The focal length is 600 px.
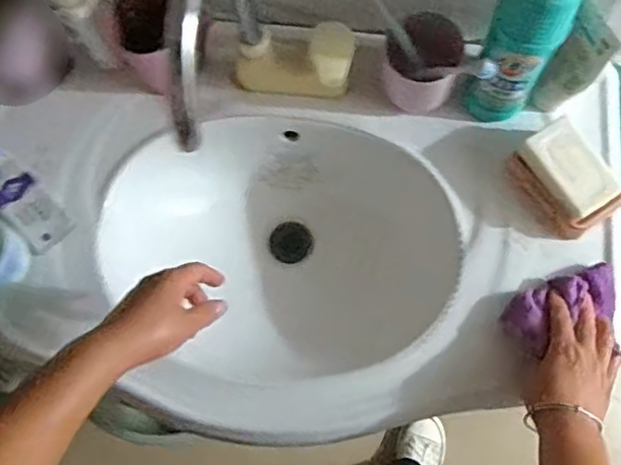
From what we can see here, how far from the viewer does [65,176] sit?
0.72m

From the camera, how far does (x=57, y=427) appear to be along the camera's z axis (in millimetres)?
449

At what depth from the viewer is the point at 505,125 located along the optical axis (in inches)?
27.55

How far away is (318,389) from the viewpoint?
2.173 feet

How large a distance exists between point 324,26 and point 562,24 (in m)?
0.25

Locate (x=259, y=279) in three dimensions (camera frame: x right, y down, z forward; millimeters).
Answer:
(-71, 67, 854)

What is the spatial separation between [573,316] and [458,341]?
119 millimetres

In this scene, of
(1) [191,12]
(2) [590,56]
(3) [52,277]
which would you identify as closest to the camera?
(1) [191,12]

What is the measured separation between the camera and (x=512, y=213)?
0.69 metres

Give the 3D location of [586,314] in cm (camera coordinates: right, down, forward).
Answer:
(28.6, 8.5, 61.6)

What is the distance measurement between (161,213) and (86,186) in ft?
0.33

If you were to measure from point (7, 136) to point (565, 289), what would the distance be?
66.3 centimetres

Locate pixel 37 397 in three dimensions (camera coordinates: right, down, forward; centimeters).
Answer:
(-20.1, 12.2, 45.1)

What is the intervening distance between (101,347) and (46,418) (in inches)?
2.59

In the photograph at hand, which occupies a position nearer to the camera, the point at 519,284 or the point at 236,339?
the point at 519,284

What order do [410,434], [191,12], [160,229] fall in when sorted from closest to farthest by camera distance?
[191,12]
[160,229]
[410,434]

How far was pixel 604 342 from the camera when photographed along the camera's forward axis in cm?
60.1

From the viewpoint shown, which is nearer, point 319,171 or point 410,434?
point 319,171

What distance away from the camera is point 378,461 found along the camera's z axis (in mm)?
1240

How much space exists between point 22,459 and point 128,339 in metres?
0.11

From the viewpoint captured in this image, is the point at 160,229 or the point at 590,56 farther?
the point at 160,229

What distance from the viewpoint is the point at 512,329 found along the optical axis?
0.62 meters

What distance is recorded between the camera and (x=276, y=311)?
869 millimetres
